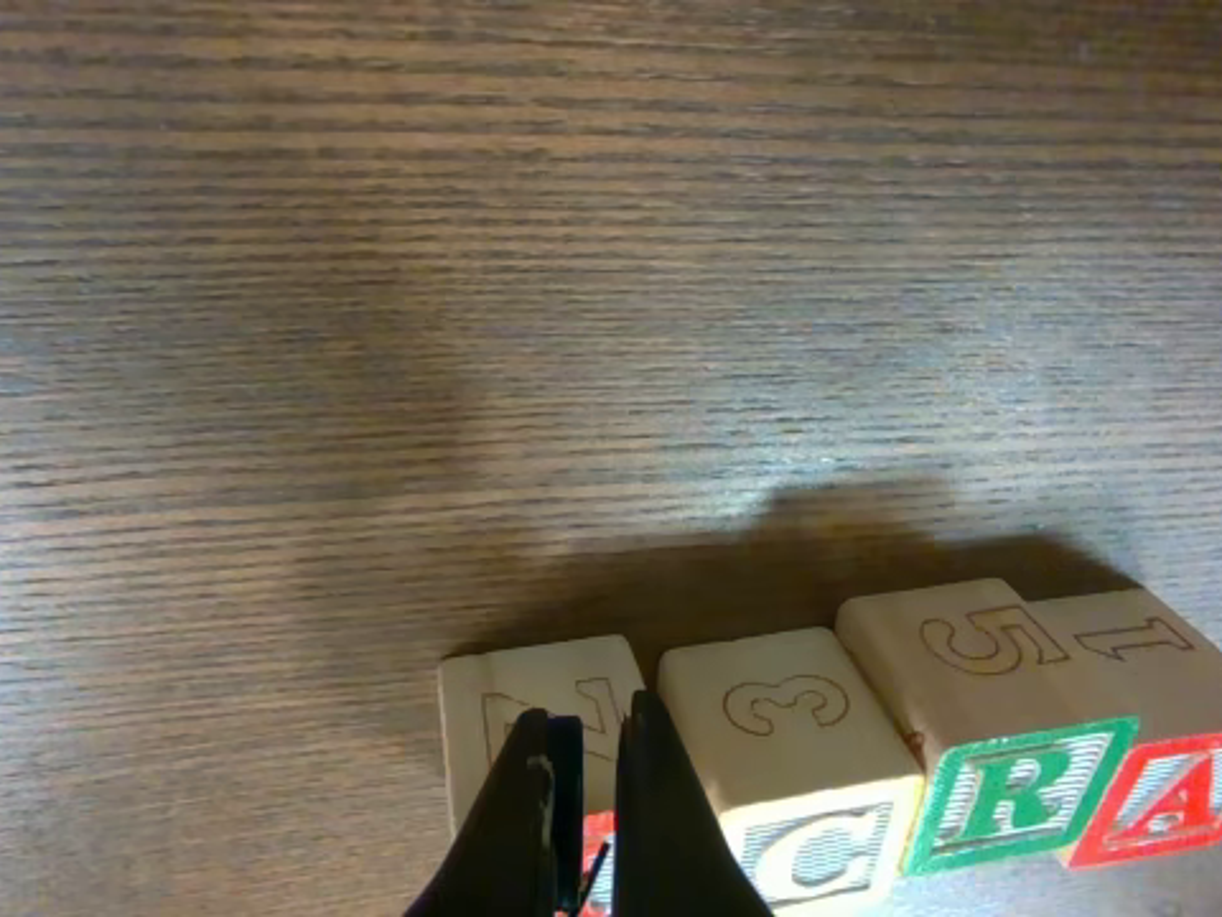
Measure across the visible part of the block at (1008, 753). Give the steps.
Actual size ≈ 4.1 cm
Endpoints: (961, 585), (1036, 852)
Apparent size = √((1036 − 961)² + (852 − 585)²) = 277 px
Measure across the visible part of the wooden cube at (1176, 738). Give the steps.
Actual size ≈ 4.0 cm
Endpoints: (1161, 604), (1189, 850)
Apparent size = √((1189 − 1161)² + (850 − 604)²) = 248 px
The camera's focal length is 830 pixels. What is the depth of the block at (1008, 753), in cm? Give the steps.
Depth = focal length × actual size ÷ apparent size = 830 × 4.1 ÷ 277 = 12.3 cm
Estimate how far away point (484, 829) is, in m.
0.070
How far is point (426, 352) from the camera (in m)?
0.100
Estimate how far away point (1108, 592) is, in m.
0.144
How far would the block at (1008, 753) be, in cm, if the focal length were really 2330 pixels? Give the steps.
Depth = focal length × actual size ÷ apparent size = 2330 × 4.1 ÷ 277 = 34.5 cm
